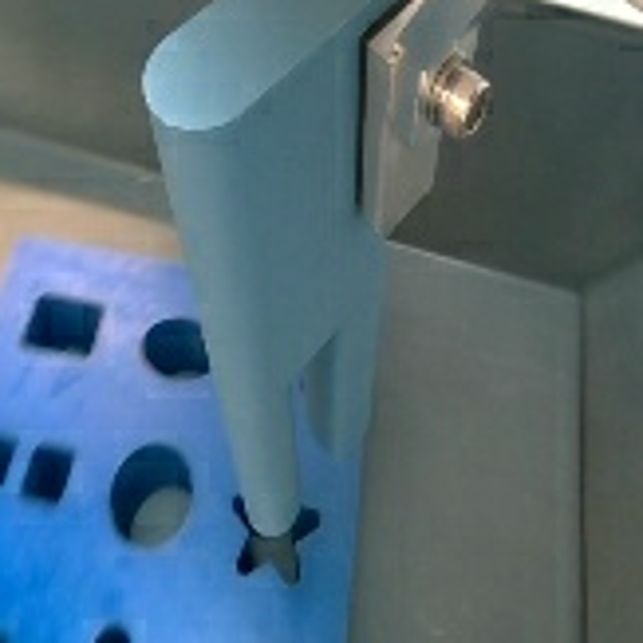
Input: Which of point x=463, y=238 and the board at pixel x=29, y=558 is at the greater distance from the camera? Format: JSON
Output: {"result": "point x=463, y=238"}
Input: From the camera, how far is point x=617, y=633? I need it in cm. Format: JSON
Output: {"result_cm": 33.6}
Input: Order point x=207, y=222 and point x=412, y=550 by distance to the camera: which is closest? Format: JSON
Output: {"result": "point x=207, y=222"}
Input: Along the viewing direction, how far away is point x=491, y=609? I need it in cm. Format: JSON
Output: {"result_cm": 35.7}
